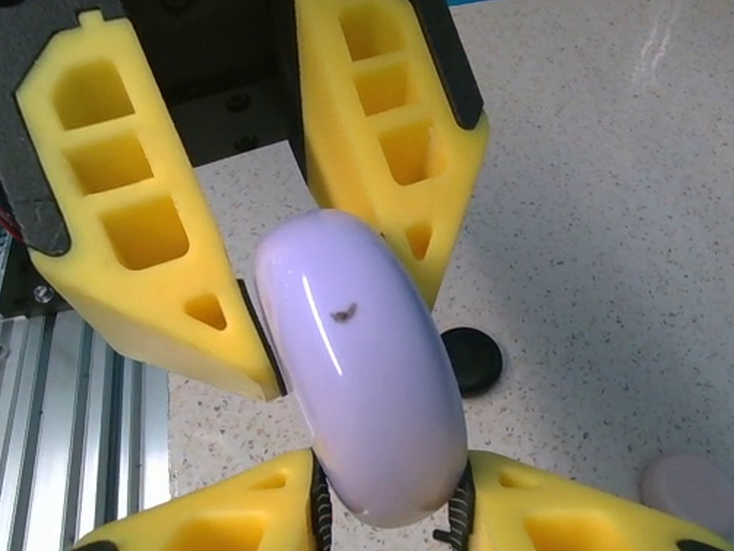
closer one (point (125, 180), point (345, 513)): point (125, 180)
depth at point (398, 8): 9.9 centimeters
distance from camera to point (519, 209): 46.7 centimeters
